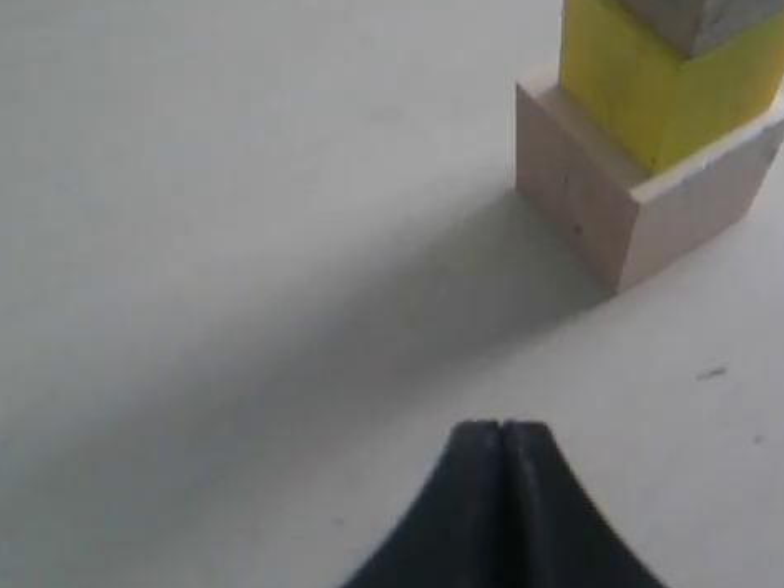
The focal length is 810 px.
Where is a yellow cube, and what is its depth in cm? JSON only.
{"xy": [663, 103], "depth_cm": 27.0}
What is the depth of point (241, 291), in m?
0.372
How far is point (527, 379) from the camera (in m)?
0.348
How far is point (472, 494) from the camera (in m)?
0.093
